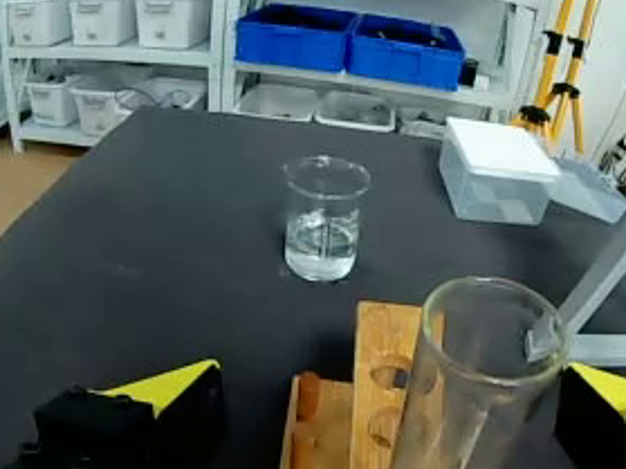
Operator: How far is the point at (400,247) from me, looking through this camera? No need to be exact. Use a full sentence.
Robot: The camera depth at the point at (400,247) is 0.4 m.
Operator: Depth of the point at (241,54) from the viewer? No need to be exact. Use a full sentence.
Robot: The point at (241,54) is at a depth of 1.7 m.
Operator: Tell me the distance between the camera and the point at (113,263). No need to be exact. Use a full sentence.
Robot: The distance from the camera to the point at (113,263) comes out to 0.4 m.
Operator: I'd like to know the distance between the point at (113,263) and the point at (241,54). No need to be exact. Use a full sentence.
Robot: The actual distance between the point at (113,263) and the point at (241,54) is close to 1.5 m.
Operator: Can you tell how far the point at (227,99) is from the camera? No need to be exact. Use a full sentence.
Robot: The range from the camera to the point at (227,99) is 1.8 m.
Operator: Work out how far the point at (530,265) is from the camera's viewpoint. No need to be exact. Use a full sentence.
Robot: The camera sees the point at (530,265) at a depth of 0.4 m.
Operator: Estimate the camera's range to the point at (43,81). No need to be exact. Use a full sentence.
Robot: The point at (43,81) is at a depth of 2.0 m.
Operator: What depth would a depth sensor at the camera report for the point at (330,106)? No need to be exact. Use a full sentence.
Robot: Relative to the camera, the point at (330,106) sits at a depth of 2.0 m.
